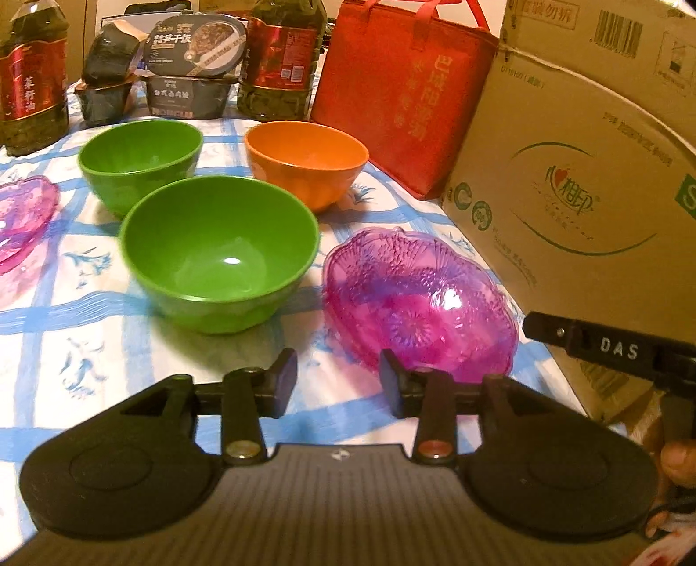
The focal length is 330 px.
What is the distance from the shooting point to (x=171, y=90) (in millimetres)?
466

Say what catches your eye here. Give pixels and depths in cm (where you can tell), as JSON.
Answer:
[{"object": "red bag", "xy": [401, 94], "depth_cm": 44.0}, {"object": "orange bowl", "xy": [307, 160]}, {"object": "pink clear plate", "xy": [421, 301]}, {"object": "large cardboard box", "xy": [586, 208], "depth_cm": 26.3}]

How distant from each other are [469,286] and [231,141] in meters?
0.427

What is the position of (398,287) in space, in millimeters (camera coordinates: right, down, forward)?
(50, 5, 322)

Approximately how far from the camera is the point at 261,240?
0.279 metres

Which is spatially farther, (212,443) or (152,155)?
(152,155)

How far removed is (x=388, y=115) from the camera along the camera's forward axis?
18.72 inches

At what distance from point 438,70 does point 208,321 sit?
43.0cm

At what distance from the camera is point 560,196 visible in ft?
0.958

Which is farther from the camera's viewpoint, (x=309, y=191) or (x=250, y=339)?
(x=309, y=191)

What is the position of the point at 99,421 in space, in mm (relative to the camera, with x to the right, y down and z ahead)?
(-59, 34, 56)

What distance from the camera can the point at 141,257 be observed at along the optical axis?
210 mm

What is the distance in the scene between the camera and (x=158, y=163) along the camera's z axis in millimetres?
343

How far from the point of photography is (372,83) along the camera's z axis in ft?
1.553

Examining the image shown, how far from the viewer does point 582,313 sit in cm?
28.2

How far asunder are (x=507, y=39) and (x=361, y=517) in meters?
0.484

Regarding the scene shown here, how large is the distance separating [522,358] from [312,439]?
0.730 ft

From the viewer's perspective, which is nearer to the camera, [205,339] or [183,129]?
[205,339]
